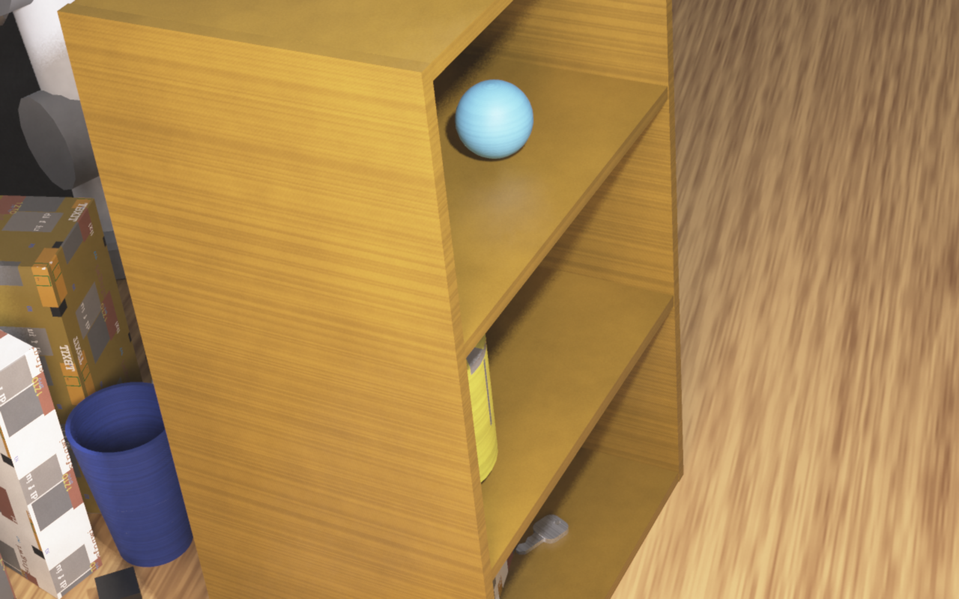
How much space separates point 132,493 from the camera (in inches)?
40.21

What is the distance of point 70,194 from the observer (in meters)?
2.37

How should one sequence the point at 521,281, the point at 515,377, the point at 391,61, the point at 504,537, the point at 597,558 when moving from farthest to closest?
the point at 597,558 → the point at 515,377 → the point at 504,537 → the point at 521,281 → the point at 391,61

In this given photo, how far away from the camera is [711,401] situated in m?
1.15

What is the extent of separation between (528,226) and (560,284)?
0.20m

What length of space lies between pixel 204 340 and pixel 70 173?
0.49 metres

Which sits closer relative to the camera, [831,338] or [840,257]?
[831,338]

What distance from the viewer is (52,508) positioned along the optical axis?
3.350ft

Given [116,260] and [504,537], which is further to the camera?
[116,260]

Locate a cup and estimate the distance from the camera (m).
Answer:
(133, 475), 1.012 m

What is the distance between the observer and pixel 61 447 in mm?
1011

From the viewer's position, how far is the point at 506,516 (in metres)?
0.86

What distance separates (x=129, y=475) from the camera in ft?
3.32

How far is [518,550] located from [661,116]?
0.928 feet

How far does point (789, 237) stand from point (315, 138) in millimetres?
659

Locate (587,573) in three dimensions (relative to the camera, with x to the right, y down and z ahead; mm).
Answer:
(65, 163, 1019)

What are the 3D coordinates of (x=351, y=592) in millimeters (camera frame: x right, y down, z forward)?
(-66, 152, 883)

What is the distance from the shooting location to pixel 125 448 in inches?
42.23

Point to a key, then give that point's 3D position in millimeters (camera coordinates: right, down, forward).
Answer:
[545, 533], at (40, 143, 1044)
